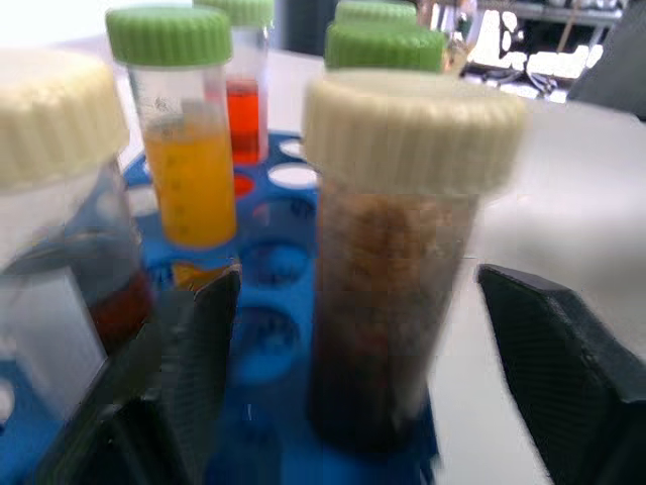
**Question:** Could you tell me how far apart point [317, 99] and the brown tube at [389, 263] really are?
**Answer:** Approx. 3.1 centimeters

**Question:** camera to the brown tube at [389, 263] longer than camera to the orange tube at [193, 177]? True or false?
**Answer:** False

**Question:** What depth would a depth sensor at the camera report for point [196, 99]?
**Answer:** Approx. 12.7 centimeters

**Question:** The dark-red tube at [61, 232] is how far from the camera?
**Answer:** Approx. 6.9 centimeters

